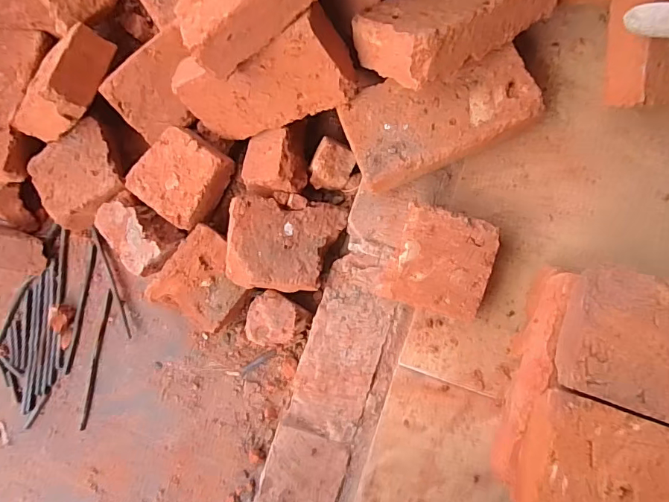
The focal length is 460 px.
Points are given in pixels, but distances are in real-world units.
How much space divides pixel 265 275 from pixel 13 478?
1.431ft

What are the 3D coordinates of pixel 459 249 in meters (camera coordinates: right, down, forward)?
(0.127, -0.001, 0.466)

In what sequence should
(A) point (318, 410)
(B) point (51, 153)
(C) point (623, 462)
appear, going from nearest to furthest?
(C) point (623, 462) < (A) point (318, 410) < (B) point (51, 153)

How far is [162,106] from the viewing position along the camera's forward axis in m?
0.57

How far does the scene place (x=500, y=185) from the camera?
1.690 feet

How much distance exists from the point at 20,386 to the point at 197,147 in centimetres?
39.8

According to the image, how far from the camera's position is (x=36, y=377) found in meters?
0.60

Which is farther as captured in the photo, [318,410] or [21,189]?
[21,189]

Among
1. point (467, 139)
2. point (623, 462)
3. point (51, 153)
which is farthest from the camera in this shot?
point (51, 153)

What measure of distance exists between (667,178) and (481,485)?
38.6 cm

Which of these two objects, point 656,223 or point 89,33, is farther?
point 89,33

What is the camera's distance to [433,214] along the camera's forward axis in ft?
1.54

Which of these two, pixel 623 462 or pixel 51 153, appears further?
pixel 51 153

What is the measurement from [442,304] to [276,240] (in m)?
0.20

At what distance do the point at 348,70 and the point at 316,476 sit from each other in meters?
0.44

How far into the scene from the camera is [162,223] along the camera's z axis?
1.930 feet

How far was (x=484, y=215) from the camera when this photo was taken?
51.6 cm

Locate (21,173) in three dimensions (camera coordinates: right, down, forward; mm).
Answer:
(-405, -100, 592)

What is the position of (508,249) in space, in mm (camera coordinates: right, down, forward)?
(194, -1, 510)

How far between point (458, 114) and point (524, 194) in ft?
0.39

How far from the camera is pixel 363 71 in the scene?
0.50 meters

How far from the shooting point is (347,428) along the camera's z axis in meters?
0.51

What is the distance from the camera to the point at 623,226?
499 millimetres
